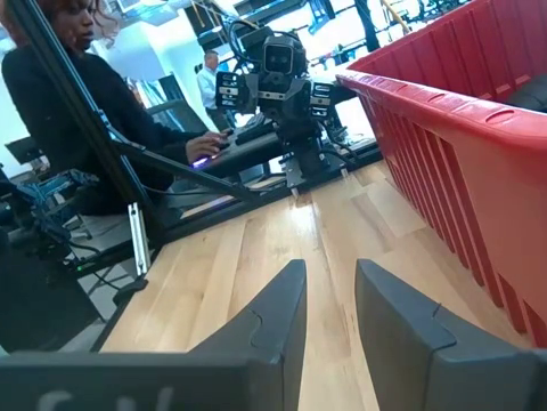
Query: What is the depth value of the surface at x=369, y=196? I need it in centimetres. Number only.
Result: 59.5
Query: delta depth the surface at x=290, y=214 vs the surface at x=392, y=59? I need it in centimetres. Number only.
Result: 13.2
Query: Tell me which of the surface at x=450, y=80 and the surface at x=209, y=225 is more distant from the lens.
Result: surface at x=209, y=225
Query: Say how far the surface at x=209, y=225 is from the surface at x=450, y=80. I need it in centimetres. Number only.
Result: 53.5
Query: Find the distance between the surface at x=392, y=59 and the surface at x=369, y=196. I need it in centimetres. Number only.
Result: 21.2
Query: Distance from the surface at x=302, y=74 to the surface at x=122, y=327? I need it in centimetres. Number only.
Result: 47.1
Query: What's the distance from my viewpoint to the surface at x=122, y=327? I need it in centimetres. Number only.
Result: 55.2
